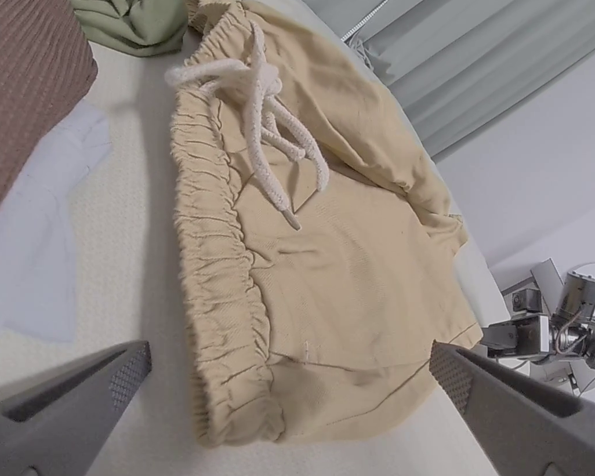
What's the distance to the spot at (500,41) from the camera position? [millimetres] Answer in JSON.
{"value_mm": 1260}
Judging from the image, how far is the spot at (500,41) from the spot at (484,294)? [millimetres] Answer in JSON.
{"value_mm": 1551}
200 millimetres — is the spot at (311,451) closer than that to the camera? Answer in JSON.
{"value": true}
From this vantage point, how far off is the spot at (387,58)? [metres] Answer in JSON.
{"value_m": 1.28}
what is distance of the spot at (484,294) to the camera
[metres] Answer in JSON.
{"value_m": 0.58}
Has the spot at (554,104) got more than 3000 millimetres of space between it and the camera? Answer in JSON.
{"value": false}
